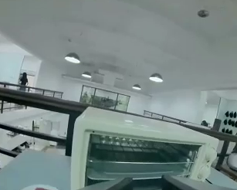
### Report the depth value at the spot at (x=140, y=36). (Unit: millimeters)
3646mm

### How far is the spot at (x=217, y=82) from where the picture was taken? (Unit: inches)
101.8in

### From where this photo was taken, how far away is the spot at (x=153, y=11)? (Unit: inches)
104.9in

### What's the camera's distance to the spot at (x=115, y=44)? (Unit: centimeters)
426.2cm

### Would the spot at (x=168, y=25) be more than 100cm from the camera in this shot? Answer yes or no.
yes

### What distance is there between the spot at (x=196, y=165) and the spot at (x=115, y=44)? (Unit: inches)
177.6in

